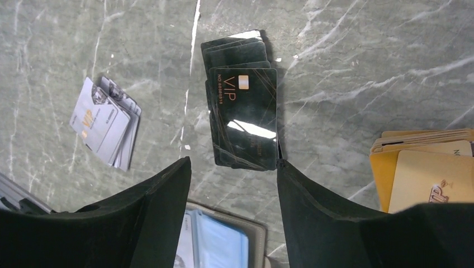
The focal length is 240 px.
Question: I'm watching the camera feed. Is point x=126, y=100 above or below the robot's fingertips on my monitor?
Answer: above

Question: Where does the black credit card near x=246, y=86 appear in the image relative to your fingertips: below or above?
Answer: above

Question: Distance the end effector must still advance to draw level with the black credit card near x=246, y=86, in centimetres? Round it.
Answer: 7

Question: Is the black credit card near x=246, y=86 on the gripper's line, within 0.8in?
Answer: yes

